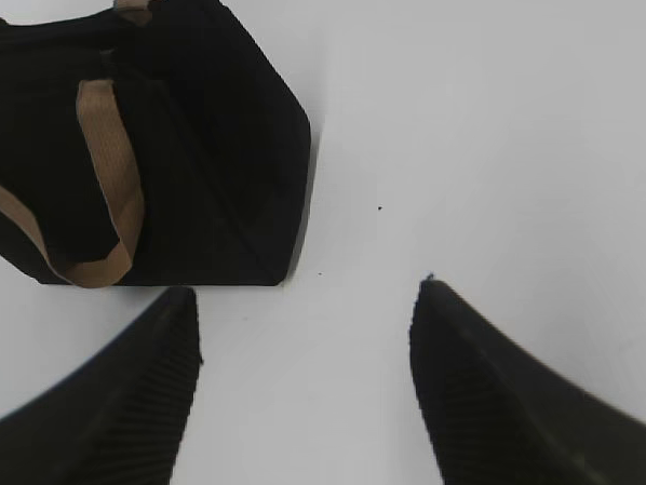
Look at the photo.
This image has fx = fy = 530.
In the approach direction, what's the distance between the fingertips and the bag located at 136,138? No need to be exact.
=> The bag located at 136,138: 224 millimeters.
The bag located at 136,138 left of the gripper? Write 1 for yes and 0 for no.
=> 1
